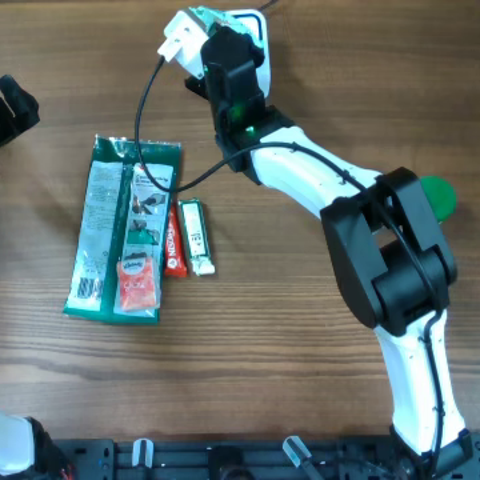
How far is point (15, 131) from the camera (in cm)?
72.3
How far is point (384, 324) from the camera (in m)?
0.575
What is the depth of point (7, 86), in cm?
73.7
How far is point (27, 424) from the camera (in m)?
0.687
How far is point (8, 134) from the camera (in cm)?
72.5
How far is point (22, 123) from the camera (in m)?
0.740
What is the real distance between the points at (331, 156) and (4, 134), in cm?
38.3
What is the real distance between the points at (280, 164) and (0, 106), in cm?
33.5
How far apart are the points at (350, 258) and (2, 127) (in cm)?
43.7
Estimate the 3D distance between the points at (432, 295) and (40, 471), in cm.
46.7
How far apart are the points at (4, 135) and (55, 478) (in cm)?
41.6
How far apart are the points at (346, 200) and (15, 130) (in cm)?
40.1
